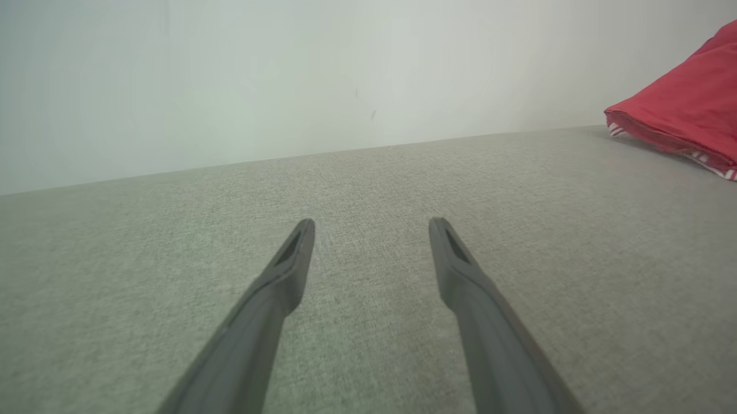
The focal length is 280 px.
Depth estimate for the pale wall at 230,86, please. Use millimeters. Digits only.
389
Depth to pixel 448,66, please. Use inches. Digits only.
19.3
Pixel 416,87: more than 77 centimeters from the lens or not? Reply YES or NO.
NO
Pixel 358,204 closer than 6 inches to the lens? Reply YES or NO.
NO
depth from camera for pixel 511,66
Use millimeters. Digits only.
535
